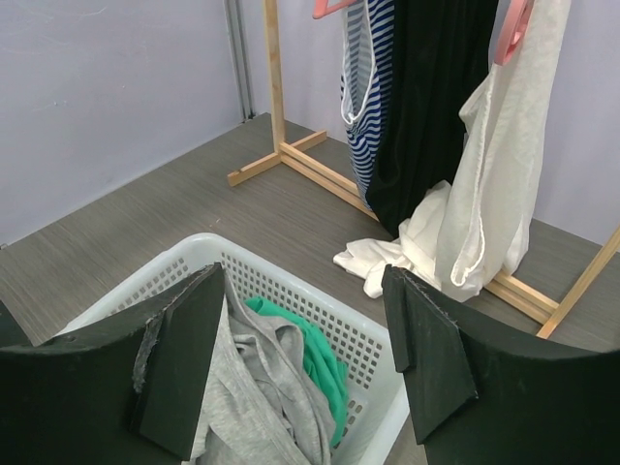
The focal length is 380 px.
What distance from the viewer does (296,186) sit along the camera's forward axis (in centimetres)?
77.3

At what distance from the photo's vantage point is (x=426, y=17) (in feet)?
1.171

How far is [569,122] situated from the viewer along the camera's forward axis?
0.575 meters

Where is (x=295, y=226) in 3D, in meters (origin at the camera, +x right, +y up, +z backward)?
(-0.028, 0.011, -0.687)

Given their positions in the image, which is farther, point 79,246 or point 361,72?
point 79,246

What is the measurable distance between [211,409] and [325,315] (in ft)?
0.544

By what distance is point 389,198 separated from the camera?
0.504 metres

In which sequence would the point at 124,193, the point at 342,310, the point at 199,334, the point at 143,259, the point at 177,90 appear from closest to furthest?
the point at 199,334 → the point at 342,310 → the point at 143,259 → the point at 124,193 → the point at 177,90

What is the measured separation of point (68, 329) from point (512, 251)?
52.8 centimetres

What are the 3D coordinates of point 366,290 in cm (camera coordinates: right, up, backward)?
(7.9, -8.2, -54.0)

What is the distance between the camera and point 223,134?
36.95 inches

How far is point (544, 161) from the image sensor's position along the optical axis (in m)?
0.629

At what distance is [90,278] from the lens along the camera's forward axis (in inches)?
23.97

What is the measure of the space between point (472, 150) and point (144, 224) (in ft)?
1.929

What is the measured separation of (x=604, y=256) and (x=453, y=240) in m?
0.175

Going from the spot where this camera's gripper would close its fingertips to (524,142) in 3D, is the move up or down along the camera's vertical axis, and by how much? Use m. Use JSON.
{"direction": "up", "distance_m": 0.092}

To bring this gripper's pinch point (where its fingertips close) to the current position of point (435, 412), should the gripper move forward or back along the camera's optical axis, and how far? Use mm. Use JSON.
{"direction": "back", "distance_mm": 57}

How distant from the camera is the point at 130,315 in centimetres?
9.3

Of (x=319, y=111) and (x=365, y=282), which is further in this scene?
(x=319, y=111)

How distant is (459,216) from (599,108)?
0.359m

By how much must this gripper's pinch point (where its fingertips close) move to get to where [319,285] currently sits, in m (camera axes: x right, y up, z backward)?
(0.015, -0.064, -0.437)

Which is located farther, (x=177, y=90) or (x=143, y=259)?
(x=177, y=90)

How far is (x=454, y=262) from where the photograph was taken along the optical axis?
0.402 metres

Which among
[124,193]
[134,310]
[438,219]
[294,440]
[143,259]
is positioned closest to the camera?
[134,310]

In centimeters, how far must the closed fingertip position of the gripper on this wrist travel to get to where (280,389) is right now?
23.5

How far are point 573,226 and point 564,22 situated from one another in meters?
0.507

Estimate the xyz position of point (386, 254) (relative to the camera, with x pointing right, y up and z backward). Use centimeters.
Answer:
(10.9, -3.2, -55.2)
